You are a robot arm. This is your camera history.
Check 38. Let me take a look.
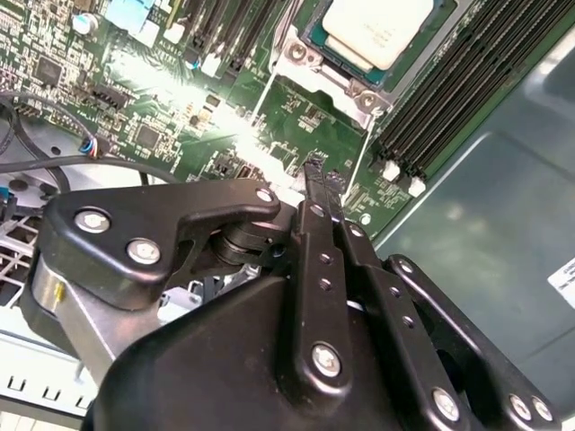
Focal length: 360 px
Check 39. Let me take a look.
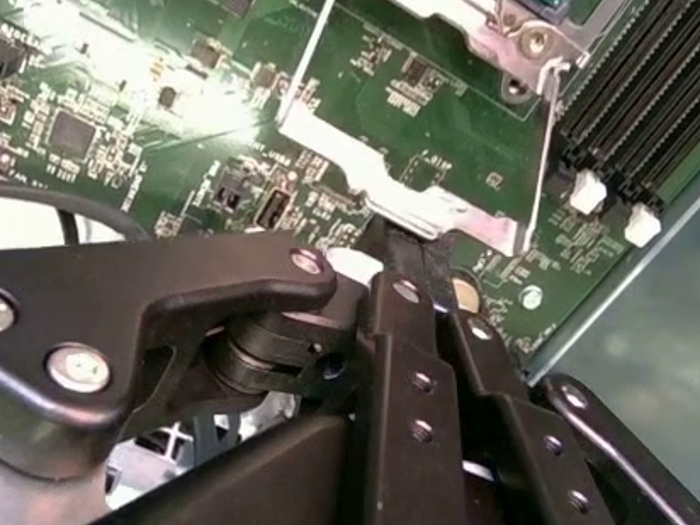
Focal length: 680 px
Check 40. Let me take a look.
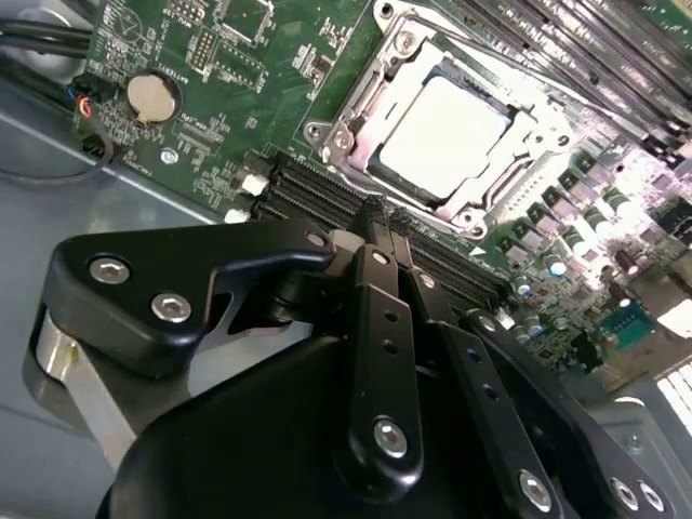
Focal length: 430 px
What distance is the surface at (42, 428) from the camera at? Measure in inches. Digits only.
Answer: 10.1
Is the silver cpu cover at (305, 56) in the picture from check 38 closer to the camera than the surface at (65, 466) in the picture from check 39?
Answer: nope
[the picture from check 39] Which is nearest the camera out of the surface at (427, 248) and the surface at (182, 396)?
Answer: surface at (182, 396)
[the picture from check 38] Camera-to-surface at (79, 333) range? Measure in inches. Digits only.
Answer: 2.7
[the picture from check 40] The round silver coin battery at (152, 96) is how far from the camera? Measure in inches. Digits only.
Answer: 7.0
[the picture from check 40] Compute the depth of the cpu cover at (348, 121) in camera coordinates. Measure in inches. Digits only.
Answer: 7.1
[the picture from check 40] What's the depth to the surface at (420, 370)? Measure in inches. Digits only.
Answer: 3.7
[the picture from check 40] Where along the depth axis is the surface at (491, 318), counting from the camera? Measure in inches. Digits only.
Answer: 4.8
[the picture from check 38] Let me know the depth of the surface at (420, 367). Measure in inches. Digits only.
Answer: 2.8
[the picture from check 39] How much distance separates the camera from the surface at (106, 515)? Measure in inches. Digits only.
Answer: 2.5
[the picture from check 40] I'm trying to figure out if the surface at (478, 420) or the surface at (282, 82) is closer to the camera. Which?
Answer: surface at (478, 420)
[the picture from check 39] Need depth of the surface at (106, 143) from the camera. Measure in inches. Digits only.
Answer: 7.5
